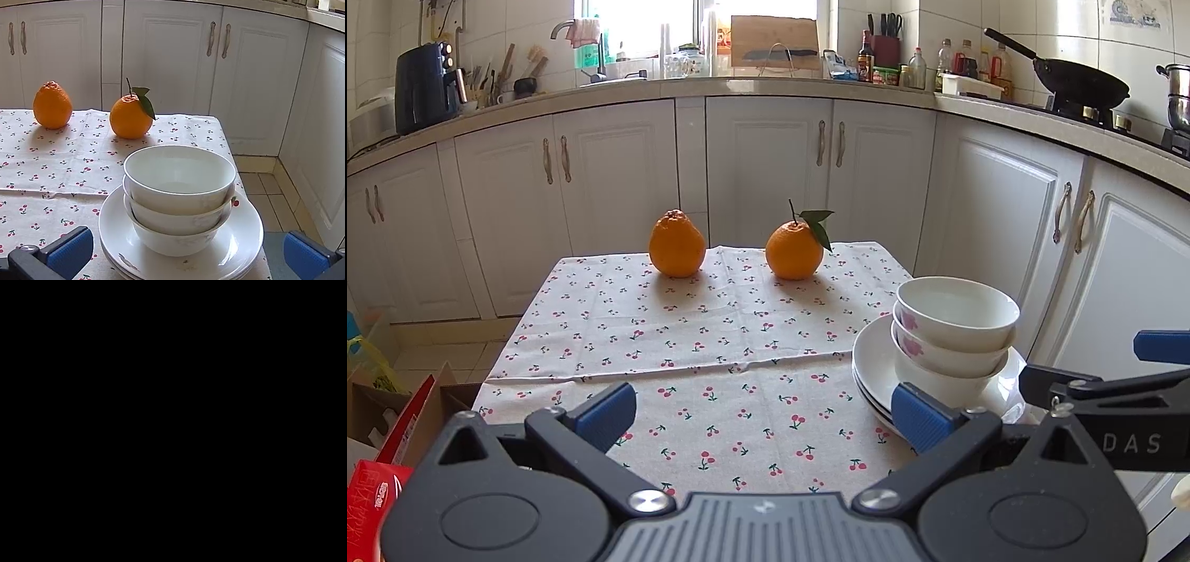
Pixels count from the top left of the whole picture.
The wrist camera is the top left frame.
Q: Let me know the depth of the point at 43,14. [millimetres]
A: Approximately 1052 mm.
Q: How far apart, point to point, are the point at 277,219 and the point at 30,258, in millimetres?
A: Approximately 1226 mm.
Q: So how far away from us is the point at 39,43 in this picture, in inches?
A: Approximately 43.9 in.
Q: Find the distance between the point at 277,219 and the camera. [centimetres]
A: Approximately 116.3 cm.
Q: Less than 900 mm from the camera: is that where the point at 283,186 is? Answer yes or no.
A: No.
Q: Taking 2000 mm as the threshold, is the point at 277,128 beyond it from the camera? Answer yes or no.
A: No.
